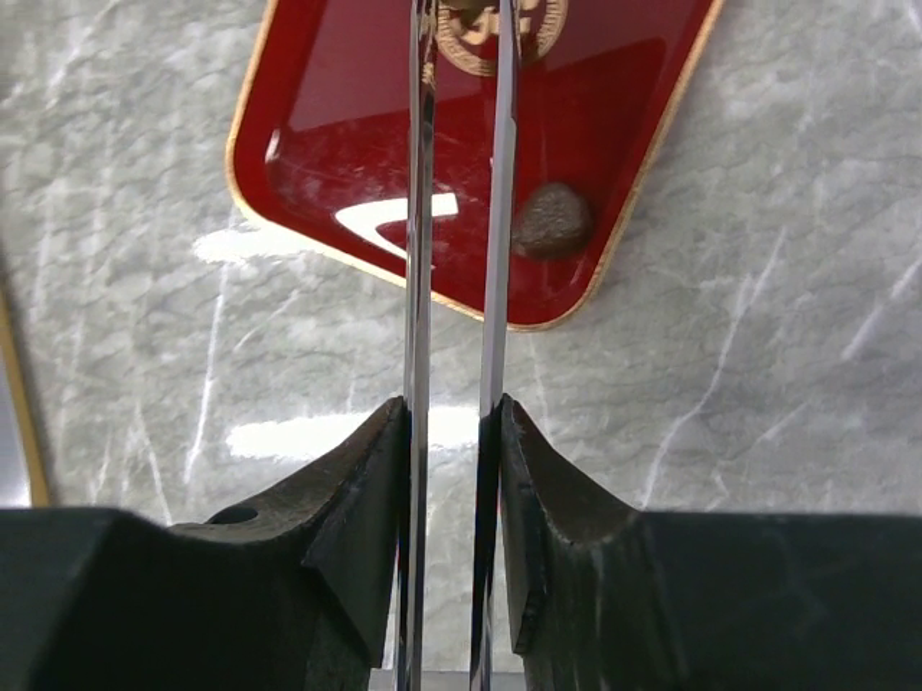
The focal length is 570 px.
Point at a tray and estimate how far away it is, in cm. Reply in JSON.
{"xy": [362, 144], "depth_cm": 25.0}
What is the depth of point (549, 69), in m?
0.231
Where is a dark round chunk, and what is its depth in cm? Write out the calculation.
Position in the image: (553, 222)
Edges: (551, 183), (551, 259)
Size in pixels = 259 - 183 = 76 px
Real size ≈ 3.0 cm
Distance = focal length · real size / size in pixels = 570 · 3.0 / 76 = 22.5 cm
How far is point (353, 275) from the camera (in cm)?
26.0
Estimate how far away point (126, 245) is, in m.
0.281
